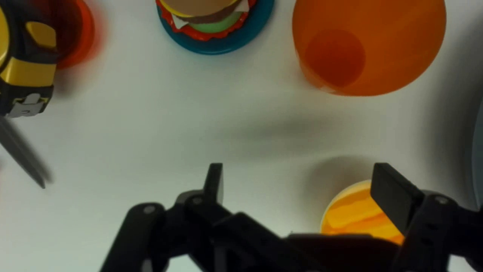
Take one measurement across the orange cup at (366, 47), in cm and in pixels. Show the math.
Actual size ≈ 7.3 cm
Opposite edges: (295, 47), (440, 47)
Apparent size = 440 − 295 = 145 px
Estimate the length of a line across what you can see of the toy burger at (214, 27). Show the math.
Actual size ≈ 7.9 cm
Opposite edges: (164, 27), (262, 27)
Apparent size = 262 − 164 = 98 px
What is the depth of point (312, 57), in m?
0.218
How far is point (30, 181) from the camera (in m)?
0.253
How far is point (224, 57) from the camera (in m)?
0.230
